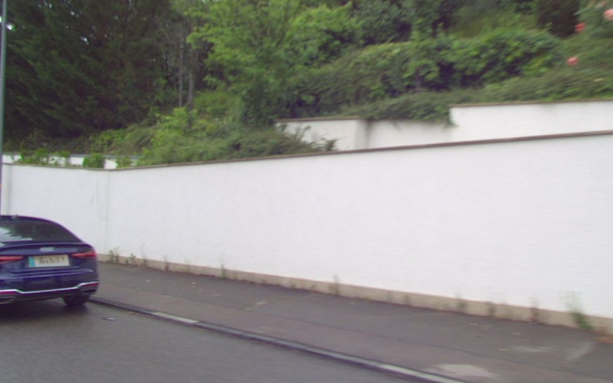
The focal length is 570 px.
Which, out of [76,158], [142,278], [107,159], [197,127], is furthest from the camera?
[76,158]

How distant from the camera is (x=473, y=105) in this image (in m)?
9.34

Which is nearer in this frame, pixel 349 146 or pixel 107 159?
pixel 349 146

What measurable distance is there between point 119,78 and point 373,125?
11.4 m

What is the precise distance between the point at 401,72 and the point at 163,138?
6.30 metres

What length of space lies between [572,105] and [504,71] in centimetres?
224

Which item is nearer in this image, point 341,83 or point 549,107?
point 549,107

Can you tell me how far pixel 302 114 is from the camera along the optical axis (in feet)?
43.2

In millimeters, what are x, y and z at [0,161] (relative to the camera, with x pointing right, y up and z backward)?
(-10027, 970, -19479)

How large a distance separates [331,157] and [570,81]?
12.7 ft

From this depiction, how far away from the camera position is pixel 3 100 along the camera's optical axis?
2320 cm

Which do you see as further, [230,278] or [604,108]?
[230,278]

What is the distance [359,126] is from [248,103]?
4575mm

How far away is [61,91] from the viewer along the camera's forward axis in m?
19.4

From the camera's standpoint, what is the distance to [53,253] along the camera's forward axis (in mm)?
8103

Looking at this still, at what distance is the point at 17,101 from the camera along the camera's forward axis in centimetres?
2173

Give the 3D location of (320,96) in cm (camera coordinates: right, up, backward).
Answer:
(35, 210, -1279)

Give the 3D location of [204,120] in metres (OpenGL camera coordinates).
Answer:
(-2.50, 1.74, -14.31)

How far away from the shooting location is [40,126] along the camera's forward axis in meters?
22.0

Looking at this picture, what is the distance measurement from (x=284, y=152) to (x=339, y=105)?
2551 millimetres

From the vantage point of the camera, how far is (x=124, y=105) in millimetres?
19504

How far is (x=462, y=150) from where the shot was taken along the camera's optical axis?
24.9 ft

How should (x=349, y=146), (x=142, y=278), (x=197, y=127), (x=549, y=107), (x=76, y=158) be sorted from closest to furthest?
(x=549, y=107) < (x=349, y=146) < (x=142, y=278) < (x=197, y=127) < (x=76, y=158)
